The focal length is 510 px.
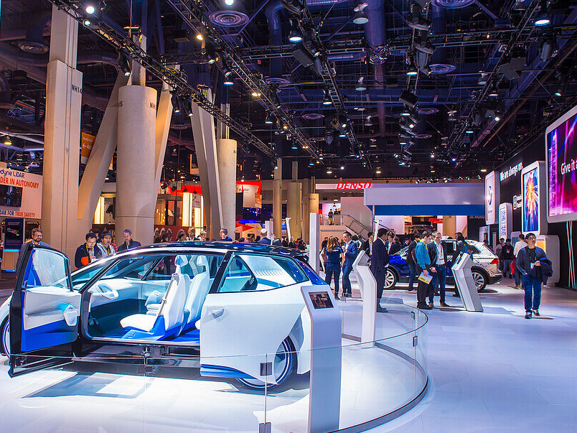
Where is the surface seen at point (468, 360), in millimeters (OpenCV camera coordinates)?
(2083, 1673, 6038)

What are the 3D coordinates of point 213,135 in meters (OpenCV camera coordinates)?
(-2.70, -2.91, 18.05)

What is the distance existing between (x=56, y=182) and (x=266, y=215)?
60.9 ft

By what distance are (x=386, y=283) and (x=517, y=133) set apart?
514 inches

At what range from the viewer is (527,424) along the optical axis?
157 inches

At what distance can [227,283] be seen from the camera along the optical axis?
16.2ft

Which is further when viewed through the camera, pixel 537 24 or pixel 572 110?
pixel 572 110

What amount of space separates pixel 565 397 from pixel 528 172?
1426 centimetres

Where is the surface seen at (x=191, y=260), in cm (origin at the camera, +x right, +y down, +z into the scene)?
(-127, 57, 652)

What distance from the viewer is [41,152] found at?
2843 cm

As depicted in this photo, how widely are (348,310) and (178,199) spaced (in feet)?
62.1

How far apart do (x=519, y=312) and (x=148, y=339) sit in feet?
26.4

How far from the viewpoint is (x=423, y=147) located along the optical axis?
28.0m

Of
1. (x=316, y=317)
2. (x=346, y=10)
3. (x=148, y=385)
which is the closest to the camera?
(x=148, y=385)

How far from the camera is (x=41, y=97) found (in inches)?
747

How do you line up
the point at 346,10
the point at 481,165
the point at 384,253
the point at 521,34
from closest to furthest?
the point at 384,253 < the point at 521,34 < the point at 346,10 < the point at 481,165

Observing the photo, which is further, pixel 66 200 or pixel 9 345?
pixel 66 200

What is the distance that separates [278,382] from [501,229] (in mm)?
20017

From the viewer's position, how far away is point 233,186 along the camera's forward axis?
19.7m

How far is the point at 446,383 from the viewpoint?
16.5 ft

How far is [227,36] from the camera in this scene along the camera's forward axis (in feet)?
42.8

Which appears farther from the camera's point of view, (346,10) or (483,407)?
(346,10)

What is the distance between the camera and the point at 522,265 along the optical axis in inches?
370
